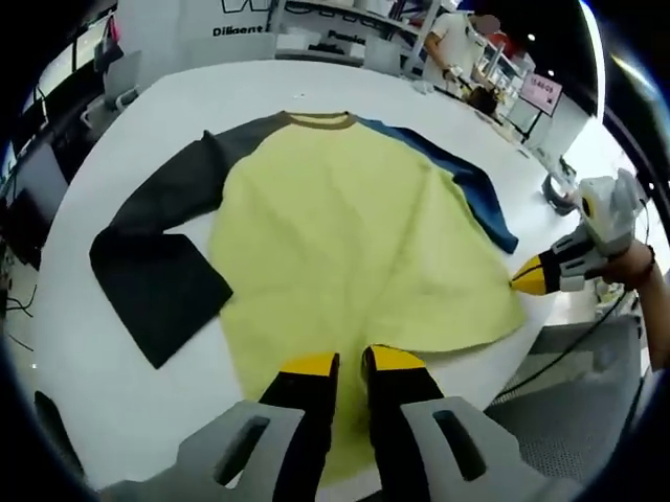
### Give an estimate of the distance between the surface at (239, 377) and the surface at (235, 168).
0.199 metres

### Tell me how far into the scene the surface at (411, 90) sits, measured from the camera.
0.757 metres

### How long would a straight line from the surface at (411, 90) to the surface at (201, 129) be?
0.901 metres

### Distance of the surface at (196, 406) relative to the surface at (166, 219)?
0.158 metres

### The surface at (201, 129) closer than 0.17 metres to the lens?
No

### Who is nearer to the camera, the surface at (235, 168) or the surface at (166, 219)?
The surface at (166, 219)

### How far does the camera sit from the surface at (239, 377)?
0.115 metres

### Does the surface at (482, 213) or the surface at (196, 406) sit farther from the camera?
The surface at (482, 213)

